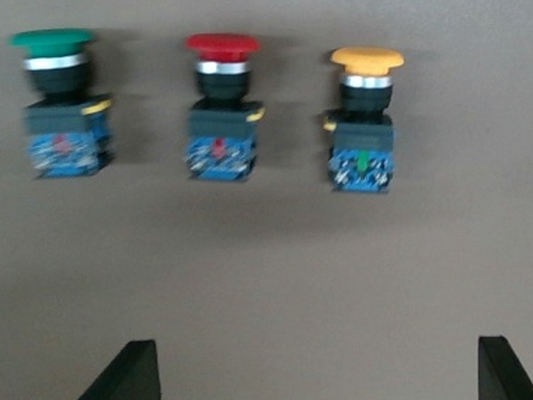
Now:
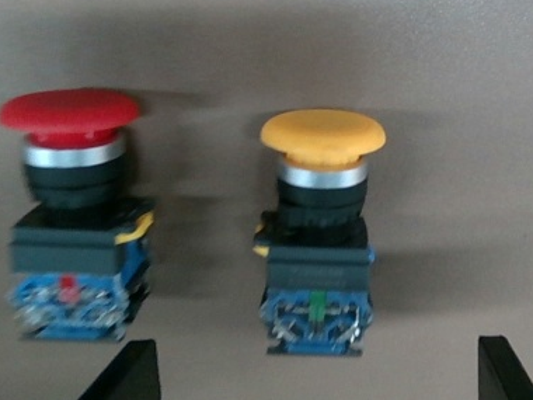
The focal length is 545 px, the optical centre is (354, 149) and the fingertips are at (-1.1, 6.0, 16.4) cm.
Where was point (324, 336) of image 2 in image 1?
[366, 180]
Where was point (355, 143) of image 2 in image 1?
[387, 60]
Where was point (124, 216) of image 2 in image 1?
[248, 108]
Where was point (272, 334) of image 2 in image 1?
[335, 180]
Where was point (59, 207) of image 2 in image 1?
[215, 97]
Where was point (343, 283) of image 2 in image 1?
[378, 146]
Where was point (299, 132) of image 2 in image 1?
[353, 54]
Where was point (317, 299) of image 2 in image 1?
[363, 156]
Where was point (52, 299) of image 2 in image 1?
[209, 153]
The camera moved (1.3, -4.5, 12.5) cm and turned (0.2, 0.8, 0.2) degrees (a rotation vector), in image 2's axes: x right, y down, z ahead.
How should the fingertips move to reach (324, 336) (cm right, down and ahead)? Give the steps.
In image 1: (366, 180)
Lens distortion: small
Without the rotation = (366, 180) rotated by (-0.2, -0.8, -0.2) degrees = (359, 182)
Disparity in y = 182 - 336 = -154 px
Pixels from centre = 182 - 149 = 33 px
Depth = (focal length * move down - pixels from centre * move ahead) / disparity = (545 * (-4.5) - 33 * 12.5) / (-154) = (-2452.5 - 412.5) / (-154) = -2865 / (-154) = 18.6 cm
Right of the camera = (x - centre x) * depth / focal length = (324 - 354) * 18.6 / 545 = -1.0 cm
Down from the camera = (y - centre y) * depth / focal length = (336 - 149) * 18.6 / 545 = 6.4 cm
From the fingertips = (right, down, depth) - fingertips = (-1.0, 6.4, 18.6) - (-1.1, 6.0, 16.4) = (0.1, 0.4, 2.2) cm
Would closing now pinch that exact spot? no
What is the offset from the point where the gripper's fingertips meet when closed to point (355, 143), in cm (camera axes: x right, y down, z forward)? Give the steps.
In image 1: (387, 60)
Lens distortion: small
Without the rotation = (387, 60) rotated by (-0.2, -0.8, -0.2) degrees = (379, 62)
Disparity in y = 62 - 143 = -81 px
Pixels from centre = 62 - 149 = -87 px
Depth = (focal length * move down - pixels from centre * move ahead) / disparity = (545 * (-4.5) - (-87) * 12.5) / (-81) = (-2452.5 - (-1087.5)) / (-81) = -1365 / (-81) = 16.9 cm
Right of the camera = (x - centre x) * depth / focal length = (355 - 354) * 16.9 / 545 = 0.0 cm
Down from the camera = (y - centre y) * depth / focal length = (143 - 149) * 16.9 / 545 = -0.2 cm
From the fingertips = (right, down, depth) - fingertips = (0.0, -0.2, 16.9) - (-1.1, 6.0, 16.4) = (1.1, -6.2, 0.5) cm
Would closing now pinch that exact spot? no
